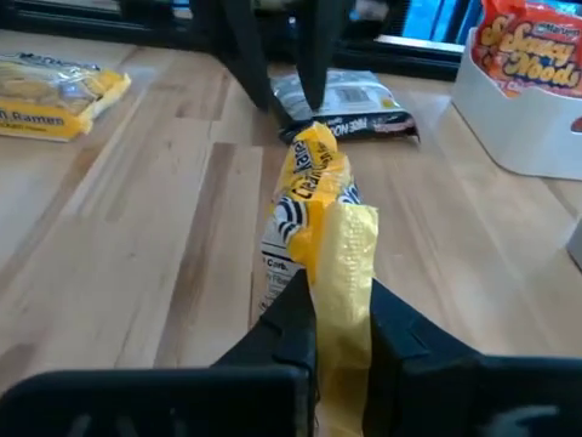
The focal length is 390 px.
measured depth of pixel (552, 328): 242 mm
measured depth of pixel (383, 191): 331 mm
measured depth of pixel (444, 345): 65 mm
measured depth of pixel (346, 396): 79 mm
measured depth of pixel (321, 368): 80 mm
